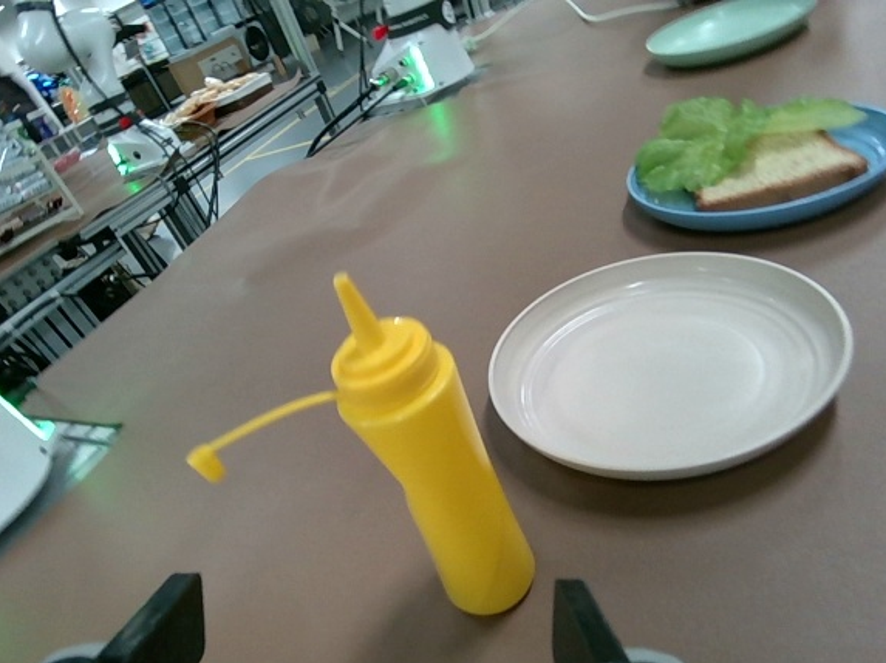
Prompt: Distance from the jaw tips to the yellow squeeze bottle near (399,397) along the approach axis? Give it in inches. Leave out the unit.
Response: 1.8

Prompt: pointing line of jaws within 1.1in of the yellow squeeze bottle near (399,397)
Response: nope

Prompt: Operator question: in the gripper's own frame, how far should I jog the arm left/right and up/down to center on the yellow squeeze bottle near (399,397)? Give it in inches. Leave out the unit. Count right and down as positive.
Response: [0.1, -1.8]

